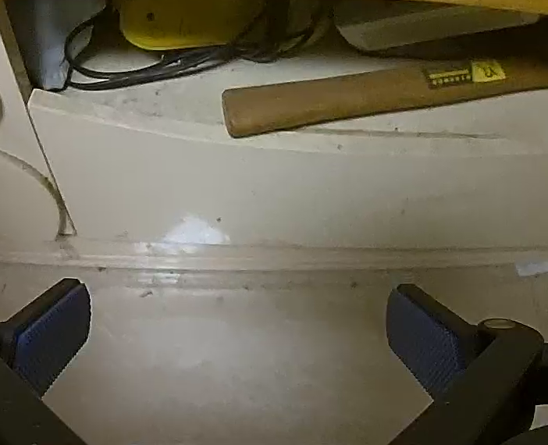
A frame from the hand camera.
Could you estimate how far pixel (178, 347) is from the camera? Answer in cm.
49 cm
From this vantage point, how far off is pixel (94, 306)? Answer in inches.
20 in
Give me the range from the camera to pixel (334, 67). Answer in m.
0.40 m
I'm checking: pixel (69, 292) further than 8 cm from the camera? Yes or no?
yes
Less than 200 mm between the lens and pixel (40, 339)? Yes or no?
yes
